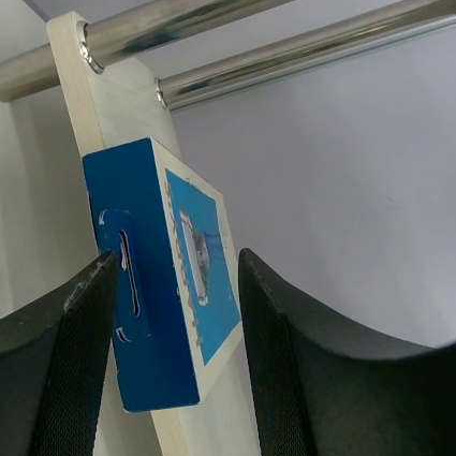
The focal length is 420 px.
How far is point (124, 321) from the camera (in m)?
0.170
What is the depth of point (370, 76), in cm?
54.1
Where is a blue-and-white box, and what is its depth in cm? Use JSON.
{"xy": [158, 215], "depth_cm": 17.8}
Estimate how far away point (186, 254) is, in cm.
19.7
